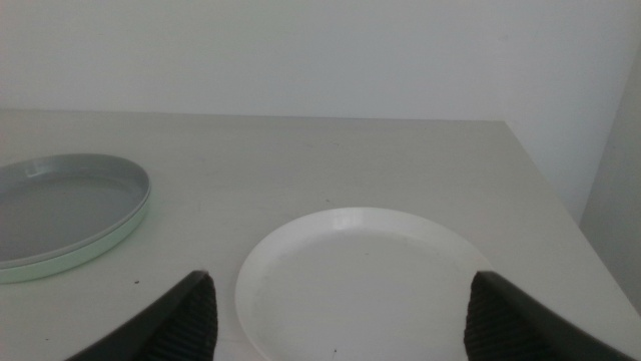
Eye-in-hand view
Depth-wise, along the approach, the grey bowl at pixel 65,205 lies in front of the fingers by 30.9 cm.
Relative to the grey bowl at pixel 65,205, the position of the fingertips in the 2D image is lower.
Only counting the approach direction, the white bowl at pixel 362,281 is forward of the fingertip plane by 19.8 cm.
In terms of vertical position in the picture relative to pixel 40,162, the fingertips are further down.
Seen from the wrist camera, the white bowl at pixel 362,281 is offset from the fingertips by 2.6 cm right.
